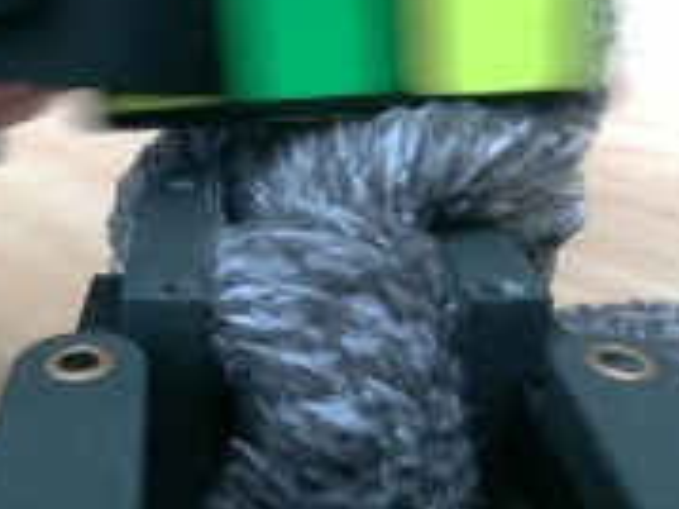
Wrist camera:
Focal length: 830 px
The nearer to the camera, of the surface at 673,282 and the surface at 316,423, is the surface at 316,423.
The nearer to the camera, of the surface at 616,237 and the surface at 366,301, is the surface at 366,301.
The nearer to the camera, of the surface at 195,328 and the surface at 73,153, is the surface at 195,328.
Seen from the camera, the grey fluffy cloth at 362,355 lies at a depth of 7.6 cm.
